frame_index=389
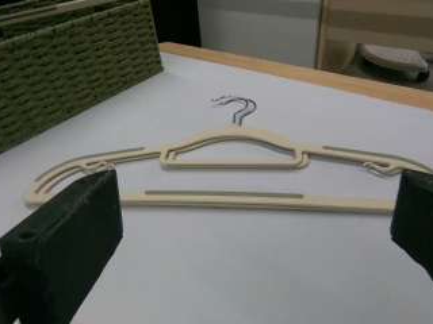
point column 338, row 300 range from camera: 19 cm
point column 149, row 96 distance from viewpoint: 47 cm
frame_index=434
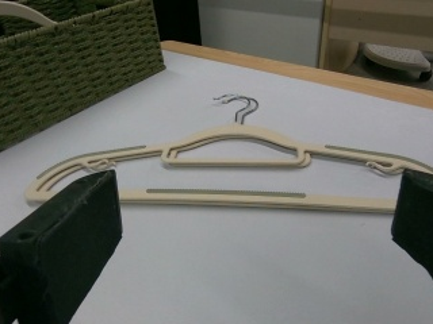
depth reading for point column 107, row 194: 8 cm
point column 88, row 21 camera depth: 41 cm
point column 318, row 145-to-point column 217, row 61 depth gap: 22 cm
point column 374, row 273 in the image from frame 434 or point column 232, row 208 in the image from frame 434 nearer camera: point column 374, row 273 in the image from frame 434
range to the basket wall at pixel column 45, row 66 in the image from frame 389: 39 cm
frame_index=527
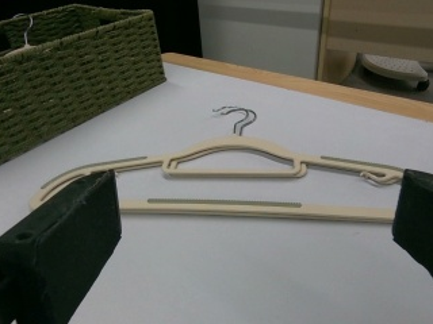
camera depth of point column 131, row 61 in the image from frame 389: 48 cm
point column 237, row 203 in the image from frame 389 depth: 27 cm
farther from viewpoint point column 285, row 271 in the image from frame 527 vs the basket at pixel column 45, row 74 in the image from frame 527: the basket at pixel column 45, row 74 in the image from frame 527
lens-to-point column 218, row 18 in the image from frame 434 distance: 162 cm
